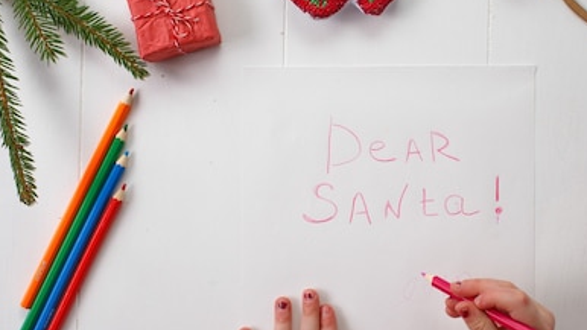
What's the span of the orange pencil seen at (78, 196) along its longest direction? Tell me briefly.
The longest measurement of the orange pencil seen at (78, 196) is around 17 centimeters.

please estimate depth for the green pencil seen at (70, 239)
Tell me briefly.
The green pencil seen at (70, 239) appears at a camera distance of 66 centimeters.

